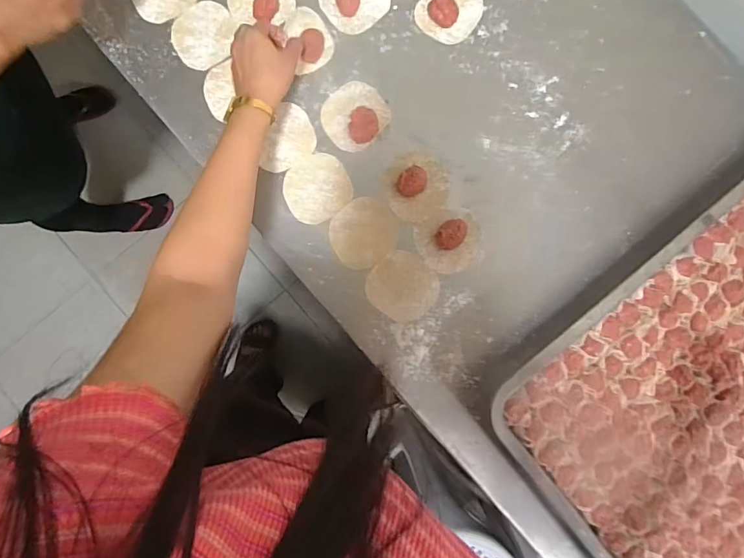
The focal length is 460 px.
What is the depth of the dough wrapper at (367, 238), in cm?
55.4
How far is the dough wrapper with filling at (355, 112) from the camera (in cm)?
56.1
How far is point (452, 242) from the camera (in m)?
0.539
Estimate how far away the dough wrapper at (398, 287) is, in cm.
55.3
